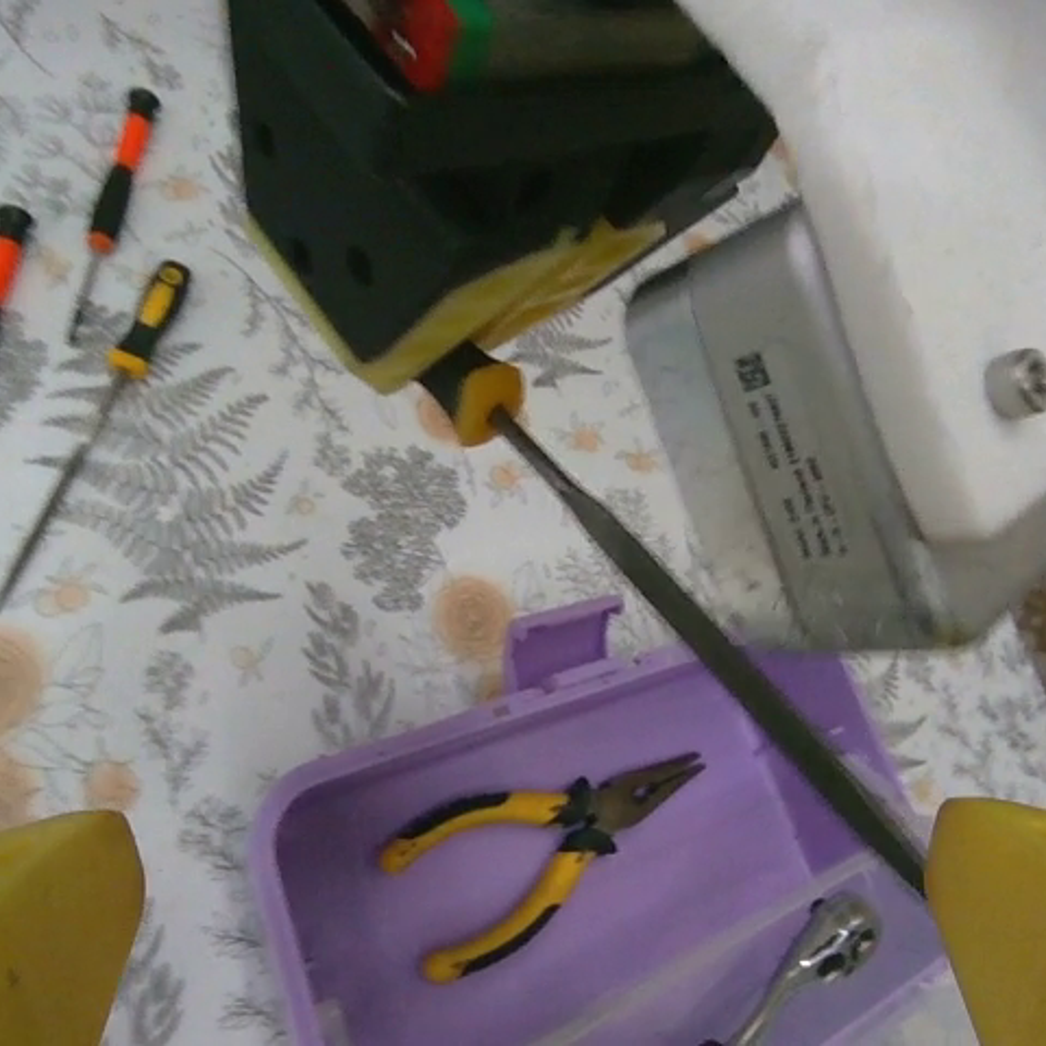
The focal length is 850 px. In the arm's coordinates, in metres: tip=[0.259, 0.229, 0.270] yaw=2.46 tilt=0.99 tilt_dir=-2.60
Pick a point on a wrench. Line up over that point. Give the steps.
Wrench: at (803, 959)
Where the gripper would land: (198, 921)
Gap right in the picture ≈ 0.190 m
Gap up in the picture ≈ -0.015 m
Picture right, in the arm's axes = (cos(yaw), sin(yaw)) = (cos(2.46), sin(2.46)) = (-0.777, 0.630)
Picture up, in the arm's axes = (-sin(yaw), cos(yaw)) = (-0.630, -0.777)
Move = gap right × picture right + gap up × picture up = 0.190 × (-0.777, 0.630) + (-0.015) × (-0.630, -0.777) = (-0.138, 0.131) m
Target = tip + move = (0.259, 0.229) + (-0.138, 0.131) = (0.121, 0.360) m
Distance to move = √((-0.138)² + 0.131²) = 0.190 m
Lined up before moving (within 0.02 m)? 0.190 ≥ 0.02, so no
